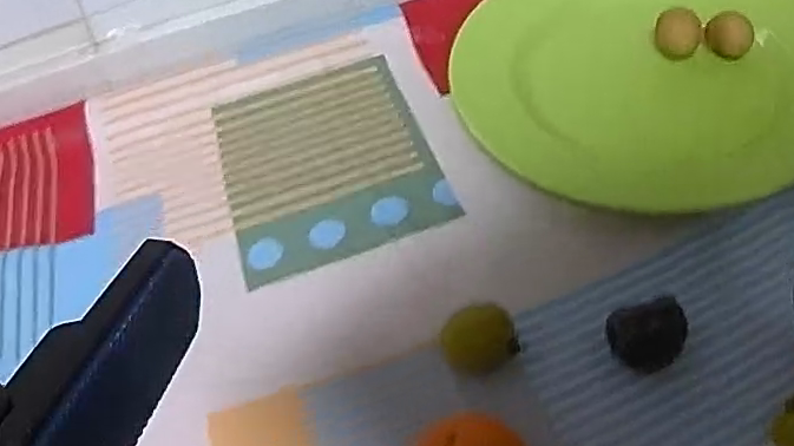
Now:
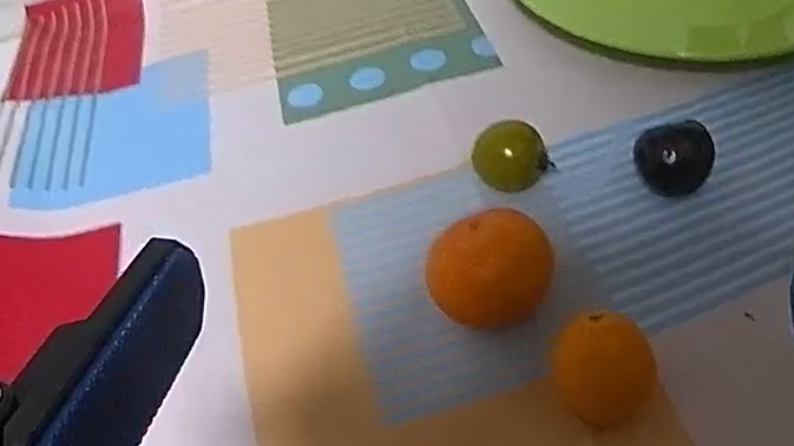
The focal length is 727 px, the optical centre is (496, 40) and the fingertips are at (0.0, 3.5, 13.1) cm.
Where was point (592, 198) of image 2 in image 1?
[564, 376]
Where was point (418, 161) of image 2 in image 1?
[386, 337]
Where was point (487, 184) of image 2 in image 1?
[458, 372]
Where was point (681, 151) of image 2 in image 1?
[652, 330]
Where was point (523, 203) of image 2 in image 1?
[495, 396]
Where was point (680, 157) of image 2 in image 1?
[651, 336]
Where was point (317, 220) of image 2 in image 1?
[290, 404]
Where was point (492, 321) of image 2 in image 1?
out of view
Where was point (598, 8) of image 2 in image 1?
[561, 147]
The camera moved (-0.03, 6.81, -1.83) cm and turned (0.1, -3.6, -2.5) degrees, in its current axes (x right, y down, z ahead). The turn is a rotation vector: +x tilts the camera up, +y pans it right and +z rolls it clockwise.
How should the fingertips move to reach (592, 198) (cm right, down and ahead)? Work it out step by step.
Match in image 1: (564, 376)
Lens distortion: too large to triangulate
Depth: about 27.0 cm
Right of the camera: about 3.7 cm
Down from the camera: about 6.0 cm
From the fingertips = (right, down, depth) - fingertips = (3.7, 6.0, 27.0) - (0.0, 3.5, 13.1) = (3.7, 2.5, 13.9) cm
Would closing now pinch that exact spot? no
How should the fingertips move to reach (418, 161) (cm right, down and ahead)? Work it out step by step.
Match in image 1: (386, 337)
Lens distortion: too large to triangulate
Depth: about 29.5 cm
Right of the camera = (x - centre x) * depth / focal length = (418 - 496) * 29.5 / 727 = -3.2 cm
Down from the camera = (y - centre y) * depth / focal length = (161 - 40) * 29.5 / 727 = 4.9 cm
From the fingertips = (right, down, depth) - fingertips = (-3.2, 4.9, 29.5) - (0.0, 3.5, 13.1) = (-3.2, 1.4, 16.4) cm
Would closing now pinch that exact spot? no
